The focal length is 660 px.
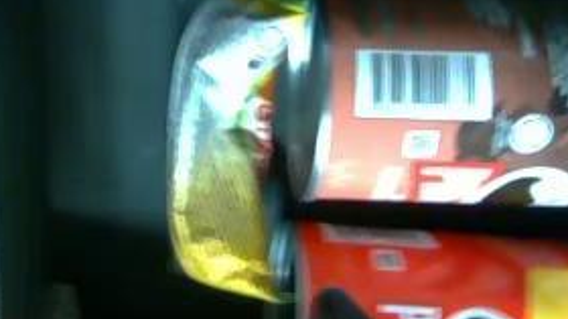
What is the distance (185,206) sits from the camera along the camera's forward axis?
217 mm

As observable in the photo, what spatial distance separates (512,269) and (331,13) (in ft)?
0.34

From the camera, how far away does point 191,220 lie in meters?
0.22

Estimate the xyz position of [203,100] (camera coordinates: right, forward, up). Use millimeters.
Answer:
(-26, 209, 19)

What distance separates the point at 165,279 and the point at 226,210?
0.210 feet

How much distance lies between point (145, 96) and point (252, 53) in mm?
60

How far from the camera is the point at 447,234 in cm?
24.0

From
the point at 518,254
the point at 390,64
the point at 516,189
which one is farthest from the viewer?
the point at 518,254

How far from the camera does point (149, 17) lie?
23.2 cm

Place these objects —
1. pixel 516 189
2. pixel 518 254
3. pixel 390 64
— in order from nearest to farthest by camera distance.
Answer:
pixel 390 64 < pixel 516 189 < pixel 518 254

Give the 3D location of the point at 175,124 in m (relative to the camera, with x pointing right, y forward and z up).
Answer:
(-0.036, 0.214, 0.011)

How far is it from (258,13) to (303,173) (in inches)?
1.99

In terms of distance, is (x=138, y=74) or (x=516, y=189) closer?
(x=516, y=189)

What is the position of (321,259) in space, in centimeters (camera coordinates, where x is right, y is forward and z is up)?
(1.1, 21.9, -3.1)

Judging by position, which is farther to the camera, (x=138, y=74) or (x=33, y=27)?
(x=138, y=74)

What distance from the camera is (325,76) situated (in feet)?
0.59

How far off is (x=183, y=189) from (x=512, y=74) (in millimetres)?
104

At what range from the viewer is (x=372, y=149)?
0.19 meters

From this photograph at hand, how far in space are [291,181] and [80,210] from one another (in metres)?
0.08

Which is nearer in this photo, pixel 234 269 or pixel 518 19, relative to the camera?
pixel 518 19

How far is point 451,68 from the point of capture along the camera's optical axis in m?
0.18

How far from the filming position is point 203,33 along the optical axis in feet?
0.67

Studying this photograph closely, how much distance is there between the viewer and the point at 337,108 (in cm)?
18.1
